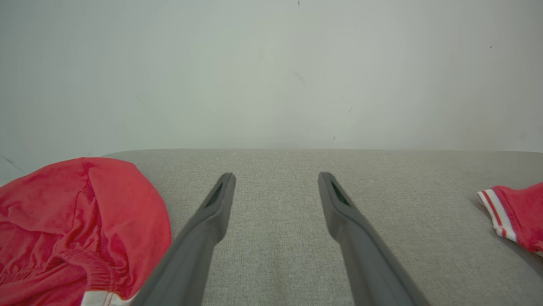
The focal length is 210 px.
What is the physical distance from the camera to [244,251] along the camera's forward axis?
18.3cm

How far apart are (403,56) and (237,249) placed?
0.626 meters

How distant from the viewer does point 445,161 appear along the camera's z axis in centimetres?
35.4

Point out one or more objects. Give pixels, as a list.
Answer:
- garment (515, 212)

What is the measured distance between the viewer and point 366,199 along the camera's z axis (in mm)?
244

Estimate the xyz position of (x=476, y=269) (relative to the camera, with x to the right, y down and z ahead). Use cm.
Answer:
(17.7, 10.4, 17.1)

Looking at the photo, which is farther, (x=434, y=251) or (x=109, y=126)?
(x=109, y=126)

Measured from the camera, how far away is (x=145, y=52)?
495mm

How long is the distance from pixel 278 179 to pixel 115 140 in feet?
1.836

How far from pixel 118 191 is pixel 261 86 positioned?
0.422 metres

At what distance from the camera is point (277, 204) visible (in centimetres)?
23.4

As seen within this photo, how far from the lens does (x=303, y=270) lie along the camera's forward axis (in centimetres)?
16.8

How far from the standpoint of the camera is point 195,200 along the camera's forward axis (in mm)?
239

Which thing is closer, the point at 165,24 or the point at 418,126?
the point at 165,24

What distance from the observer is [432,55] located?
554 mm

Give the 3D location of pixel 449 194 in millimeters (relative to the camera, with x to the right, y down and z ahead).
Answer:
(229, 58, 262)

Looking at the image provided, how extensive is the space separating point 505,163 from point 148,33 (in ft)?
2.547
